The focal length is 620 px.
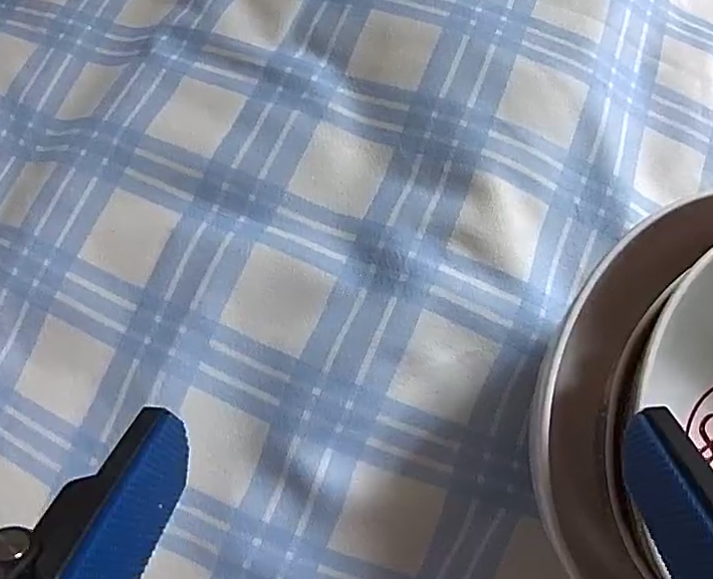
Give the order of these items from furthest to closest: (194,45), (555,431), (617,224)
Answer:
(194,45)
(617,224)
(555,431)

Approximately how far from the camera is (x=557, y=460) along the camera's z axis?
0.14 metres

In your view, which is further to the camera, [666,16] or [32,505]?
[666,16]

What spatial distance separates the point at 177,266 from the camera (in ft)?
0.65

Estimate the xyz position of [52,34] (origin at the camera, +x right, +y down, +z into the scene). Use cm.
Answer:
(-13.8, -11.0, 23.6)

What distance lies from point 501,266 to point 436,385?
0.04 metres

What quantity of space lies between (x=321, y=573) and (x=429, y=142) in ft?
0.47

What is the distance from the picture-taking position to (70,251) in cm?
20.0

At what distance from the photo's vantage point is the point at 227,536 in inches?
6.83

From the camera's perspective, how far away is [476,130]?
0.677 feet

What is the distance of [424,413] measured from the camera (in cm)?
18.5

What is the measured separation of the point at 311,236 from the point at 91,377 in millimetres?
86

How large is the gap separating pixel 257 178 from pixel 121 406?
88 millimetres

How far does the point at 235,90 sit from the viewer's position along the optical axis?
21.8 cm

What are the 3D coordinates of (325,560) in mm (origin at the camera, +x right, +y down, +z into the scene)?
(-10, 81, 172)

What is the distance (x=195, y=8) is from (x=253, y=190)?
3.60 inches

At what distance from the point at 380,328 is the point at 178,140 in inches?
3.87

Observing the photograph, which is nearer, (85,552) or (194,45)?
(85,552)

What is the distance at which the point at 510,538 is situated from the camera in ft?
0.58

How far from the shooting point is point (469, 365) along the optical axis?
0.19 meters

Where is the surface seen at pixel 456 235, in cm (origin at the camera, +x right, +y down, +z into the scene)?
(3.2, -1.7, 19.9)

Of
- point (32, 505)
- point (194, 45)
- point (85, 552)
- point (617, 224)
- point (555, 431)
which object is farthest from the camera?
point (194, 45)
